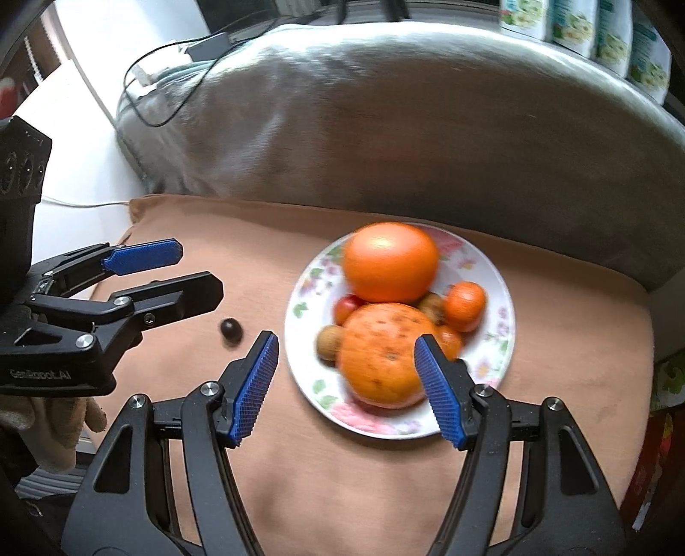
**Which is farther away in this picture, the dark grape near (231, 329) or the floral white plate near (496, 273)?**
dark grape

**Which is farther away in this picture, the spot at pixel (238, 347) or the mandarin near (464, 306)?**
spot at pixel (238, 347)

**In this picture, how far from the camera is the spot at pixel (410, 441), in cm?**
16.7

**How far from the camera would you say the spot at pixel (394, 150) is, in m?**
0.186

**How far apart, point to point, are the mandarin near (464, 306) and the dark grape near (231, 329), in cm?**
20.5

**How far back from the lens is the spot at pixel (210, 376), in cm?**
23.0

